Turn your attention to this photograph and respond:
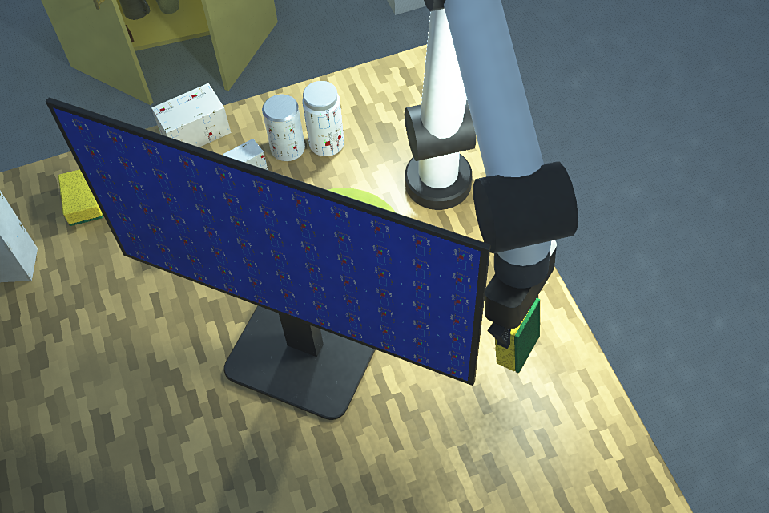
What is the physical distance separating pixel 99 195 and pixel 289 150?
471mm

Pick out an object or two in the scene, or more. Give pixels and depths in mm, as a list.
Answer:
- can (283, 127): 1683 mm
- monitor (287, 262): 1274 mm

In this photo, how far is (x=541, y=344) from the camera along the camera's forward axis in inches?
60.91

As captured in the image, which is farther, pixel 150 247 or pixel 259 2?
pixel 259 2

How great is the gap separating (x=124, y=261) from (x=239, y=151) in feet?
0.938

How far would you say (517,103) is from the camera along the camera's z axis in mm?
1129

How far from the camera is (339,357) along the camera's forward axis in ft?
5.040

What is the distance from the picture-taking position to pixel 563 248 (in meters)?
2.564

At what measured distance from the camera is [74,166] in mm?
1781

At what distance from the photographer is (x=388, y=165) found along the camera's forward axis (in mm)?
1757

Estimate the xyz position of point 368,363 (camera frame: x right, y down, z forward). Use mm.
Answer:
(-27, 176, 1530)

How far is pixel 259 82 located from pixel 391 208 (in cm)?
139.1

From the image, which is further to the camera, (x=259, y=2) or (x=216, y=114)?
(x=259, y=2)

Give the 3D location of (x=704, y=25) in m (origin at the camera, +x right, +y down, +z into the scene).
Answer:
(1.030, -0.744, 2.994)

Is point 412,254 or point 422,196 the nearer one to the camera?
point 412,254

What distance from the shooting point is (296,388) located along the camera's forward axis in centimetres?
150.9

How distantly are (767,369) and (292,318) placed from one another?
1458 millimetres

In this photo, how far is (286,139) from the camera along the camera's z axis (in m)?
1.710
